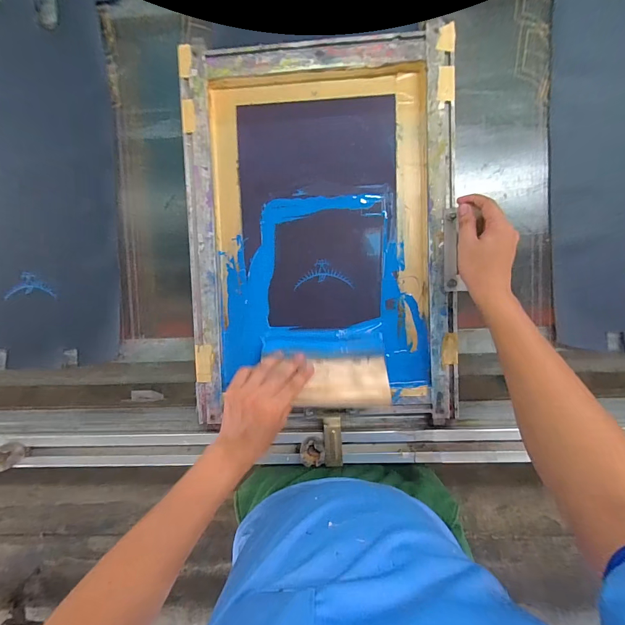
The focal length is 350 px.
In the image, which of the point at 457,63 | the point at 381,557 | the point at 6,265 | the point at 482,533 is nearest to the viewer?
the point at 381,557

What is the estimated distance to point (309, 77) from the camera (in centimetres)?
49.8

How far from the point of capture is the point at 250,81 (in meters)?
0.494

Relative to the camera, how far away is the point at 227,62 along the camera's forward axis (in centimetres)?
49.4

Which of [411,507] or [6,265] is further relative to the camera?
[6,265]

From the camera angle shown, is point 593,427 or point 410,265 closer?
point 593,427

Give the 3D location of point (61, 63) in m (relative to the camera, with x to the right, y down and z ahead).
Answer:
(-0.378, -0.374, 0.520)

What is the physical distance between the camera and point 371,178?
0.527 meters

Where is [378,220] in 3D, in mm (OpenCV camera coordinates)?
(100, -140, 525)

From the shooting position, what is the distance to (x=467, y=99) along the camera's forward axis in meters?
0.501

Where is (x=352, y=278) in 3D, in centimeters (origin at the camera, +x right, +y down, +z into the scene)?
(6.2, -5.3, 53.9)

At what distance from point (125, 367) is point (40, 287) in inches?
7.62

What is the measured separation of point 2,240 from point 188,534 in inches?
21.42

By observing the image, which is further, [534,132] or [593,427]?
[534,132]

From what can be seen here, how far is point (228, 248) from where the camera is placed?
21.35 inches

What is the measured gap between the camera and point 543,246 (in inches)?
20.26

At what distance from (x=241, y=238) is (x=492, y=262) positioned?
1.162 ft

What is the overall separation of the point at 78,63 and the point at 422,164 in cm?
53.9

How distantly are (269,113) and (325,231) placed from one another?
0.191 metres

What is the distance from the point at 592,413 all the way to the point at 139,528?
462mm

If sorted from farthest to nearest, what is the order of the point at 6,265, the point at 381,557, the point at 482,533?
the point at 482,533
the point at 6,265
the point at 381,557

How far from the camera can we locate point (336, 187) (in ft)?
1.749

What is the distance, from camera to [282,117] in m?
0.517
